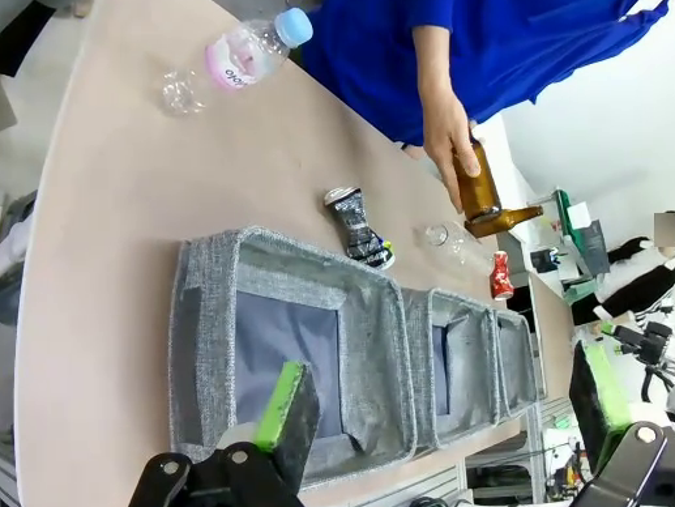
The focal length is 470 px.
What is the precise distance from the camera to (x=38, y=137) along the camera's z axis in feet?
3.78

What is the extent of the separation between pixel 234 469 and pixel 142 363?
1.027ft

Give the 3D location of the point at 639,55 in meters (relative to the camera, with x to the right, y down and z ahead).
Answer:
(1.954, -1.281, 2.450)

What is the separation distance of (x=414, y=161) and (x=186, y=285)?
66.5 cm

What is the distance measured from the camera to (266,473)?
9.3cm

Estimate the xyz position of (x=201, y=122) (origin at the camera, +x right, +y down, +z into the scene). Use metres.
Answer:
(-0.149, -0.142, 0.490)

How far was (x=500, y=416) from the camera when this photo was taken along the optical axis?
832 mm

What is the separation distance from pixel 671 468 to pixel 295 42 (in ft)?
1.26

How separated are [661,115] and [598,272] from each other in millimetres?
1382

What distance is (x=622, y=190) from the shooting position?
337.1 centimetres

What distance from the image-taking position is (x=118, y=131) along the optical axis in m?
0.40

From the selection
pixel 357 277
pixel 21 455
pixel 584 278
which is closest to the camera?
pixel 21 455

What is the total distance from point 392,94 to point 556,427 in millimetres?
1732

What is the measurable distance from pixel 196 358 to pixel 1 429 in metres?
0.94

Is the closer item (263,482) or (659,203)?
(263,482)

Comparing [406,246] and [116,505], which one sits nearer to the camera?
[116,505]

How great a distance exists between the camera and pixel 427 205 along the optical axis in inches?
37.56

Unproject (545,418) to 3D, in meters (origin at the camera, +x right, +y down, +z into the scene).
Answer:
(0.878, 0.714, 1.808)

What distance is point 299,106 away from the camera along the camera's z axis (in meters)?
0.65

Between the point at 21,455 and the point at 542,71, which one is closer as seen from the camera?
the point at 21,455

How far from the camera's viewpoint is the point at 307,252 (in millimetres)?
448

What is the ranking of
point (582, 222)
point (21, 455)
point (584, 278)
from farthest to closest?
point (584, 278) → point (582, 222) → point (21, 455)

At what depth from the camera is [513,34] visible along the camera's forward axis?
0.68 m
